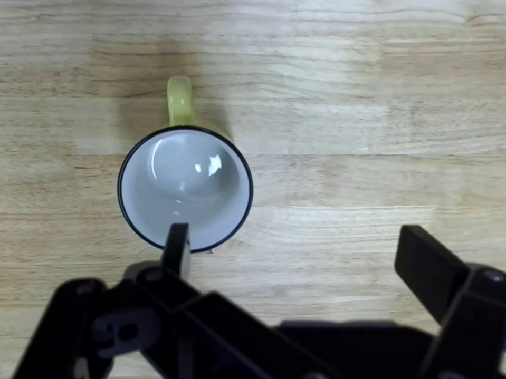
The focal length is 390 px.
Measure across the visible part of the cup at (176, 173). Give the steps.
Physical span ≈ 9.4 cm
Edges: (122, 212), (229, 137)
Apparent span = √((229 − 122)² + (212 − 137)²) = 131 px
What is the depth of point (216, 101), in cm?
33.8
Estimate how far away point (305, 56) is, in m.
0.329
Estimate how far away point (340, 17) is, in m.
0.320
